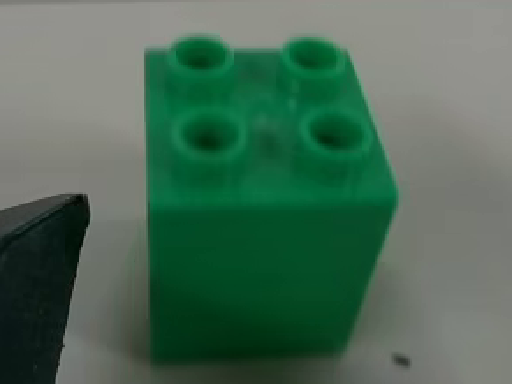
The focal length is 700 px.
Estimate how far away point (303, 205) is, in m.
0.088
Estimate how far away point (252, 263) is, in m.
0.096
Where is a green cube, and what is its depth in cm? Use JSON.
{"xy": [270, 182], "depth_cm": 9.0}
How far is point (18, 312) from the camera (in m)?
0.074
